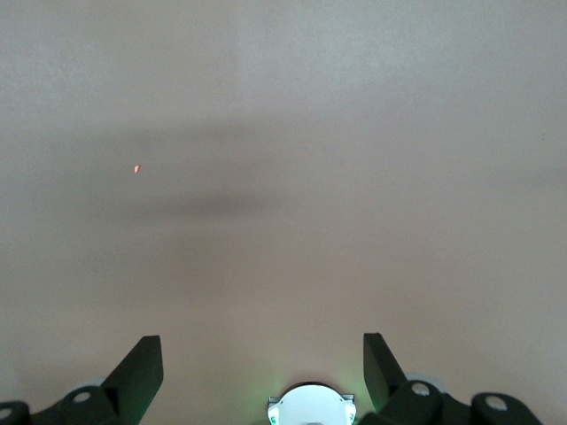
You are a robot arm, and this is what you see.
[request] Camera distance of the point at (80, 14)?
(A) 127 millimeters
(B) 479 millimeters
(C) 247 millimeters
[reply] (B)
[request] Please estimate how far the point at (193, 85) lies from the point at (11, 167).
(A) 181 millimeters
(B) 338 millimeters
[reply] (B)
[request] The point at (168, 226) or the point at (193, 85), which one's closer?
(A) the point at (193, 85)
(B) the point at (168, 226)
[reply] (A)
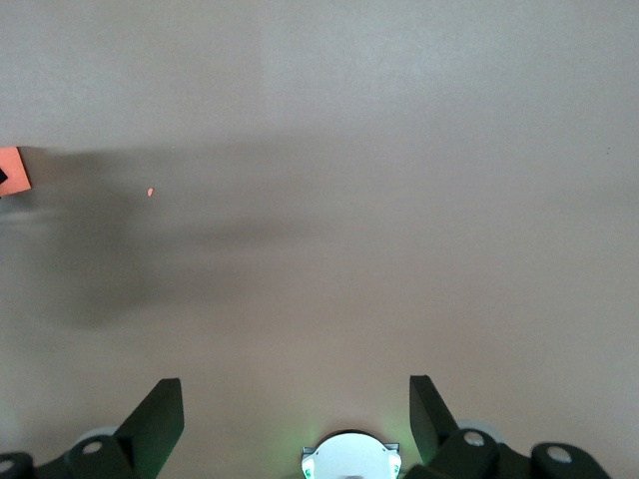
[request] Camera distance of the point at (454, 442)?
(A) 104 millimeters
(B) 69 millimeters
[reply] (A)
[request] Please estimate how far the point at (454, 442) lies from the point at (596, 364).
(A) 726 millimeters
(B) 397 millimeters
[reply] (A)
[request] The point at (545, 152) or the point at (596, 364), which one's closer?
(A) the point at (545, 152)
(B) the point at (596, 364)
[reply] (A)
